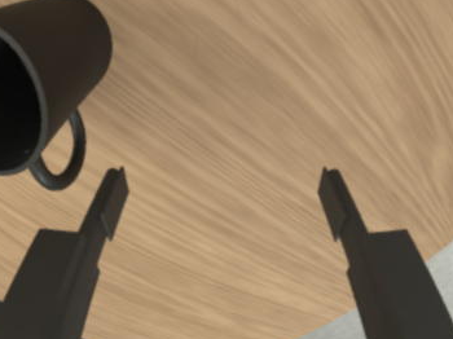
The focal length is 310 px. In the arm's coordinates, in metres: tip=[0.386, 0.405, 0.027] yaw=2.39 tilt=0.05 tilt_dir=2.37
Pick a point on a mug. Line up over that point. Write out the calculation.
Mug: pixel (1, 91)
Where the gripper would land: (215, 86)
Error right in the picture ≈ -0.145 m
Error up in the picture ≈ 0.022 m
Picture right, in the arm's axes = (cos(yaw), sin(yaw)) = (cos(2.39), sin(2.39)) = (-0.731, 0.683)
Picture up, in the arm's axes = (-sin(yaw), cos(yaw)) = (-0.683, -0.731)
Move = error right × picture right + error up × picture up = -0.145 × (-0.731, 0.683) + 0.022 × (-0.683, -0.731) = (0.091, -0.115) m
New position = tip + move = (0.386, 0.405) + (0.091, -0.115) = (0.477, 0.290) m
Distance to move = √(0.091² + (-0.115)²) = 0.147 m
Lined up already (within 0.02 m)? 0.147 ≥ 0.02, so no
